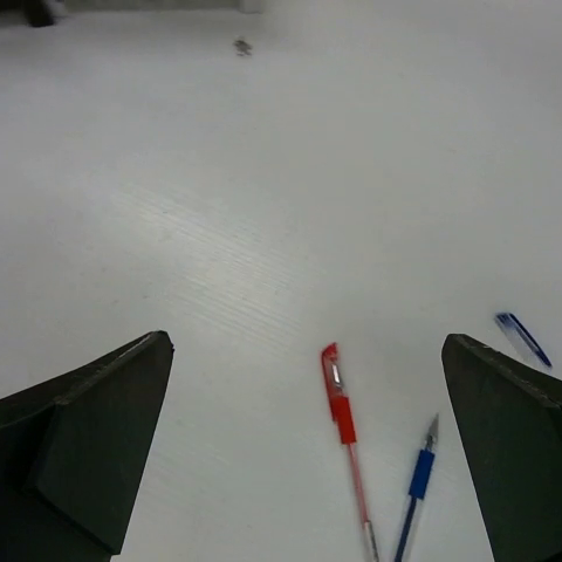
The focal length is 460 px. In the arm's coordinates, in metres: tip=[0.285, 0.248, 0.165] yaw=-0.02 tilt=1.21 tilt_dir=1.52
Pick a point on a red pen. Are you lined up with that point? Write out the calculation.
Red pen: at (340, 409)
Where the gripper would land, going straight down: (285, 398)
Error right in the image: about 0.035 m
Error up in the image: about -0.007 m
Image right, in the arm's axes = (cos(yaw), sin(yaw)) = (cos(-0.02), sin(-0.02)) = (1.000, -0.020)
Image up, in the arm's axes = (-sin(yaw), cos(yaw)) = (0.020, 1.000)
Move = error right * image right + error up * image up = 0.035 * (1.000, -0.020) + (-0.007) * (0.020, 1.000) = (0.035, -0.008) m
Target = tip + move = (0.285, 0.248) + (0.035, -0.008) = (0.320, 0.240) m
Distance to move = sqrt(0.035^2 + (-0.008)^2) = 0.036 m
Lined up (within 0.02 m)? 0.036 >= 0.02, so no
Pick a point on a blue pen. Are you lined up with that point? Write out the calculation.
Blue pen: at (423, 467)
Where the gripper would land, going straight down: (285, 398)
Error right in the image: about 0.087 m
Error up in the image: about -0.042 m
Image right, in the arm's axes = (cos(yaw), sin(yaw)) = (cos(-0.02), sin(-0.02)) = (1.000, -0.020)
Image up, in the arm's axes = (-sin(yaw), cos(yaw)) = (0.020, 1.000)
Move = error right * image right + error up * image up = 0.087 * (1.000, -0.020) + (-0.042) * (0.020, 1.000) = (0.086, -0.044) m
Target = tip + move = (0.285, 0.248) + (0.086, -0.044) = (0.371, 0.204) m
Distance to move = sqrt(0.086^2 + (-0.044)^2) = 0.097 m
Lined up (within 0.02 m)? 0.097 >= 0.02, so no
